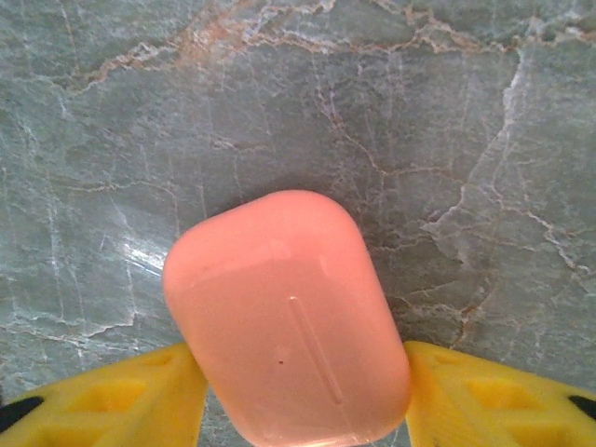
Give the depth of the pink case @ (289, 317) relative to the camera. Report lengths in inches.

about 2.9 inches

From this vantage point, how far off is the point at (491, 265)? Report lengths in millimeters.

about 83 millimeters

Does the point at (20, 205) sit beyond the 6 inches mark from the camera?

no

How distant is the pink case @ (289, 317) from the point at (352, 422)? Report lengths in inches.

about 1.2 inches

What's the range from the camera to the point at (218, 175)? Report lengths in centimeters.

about 8.4 centimeters

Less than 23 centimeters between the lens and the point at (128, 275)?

yes

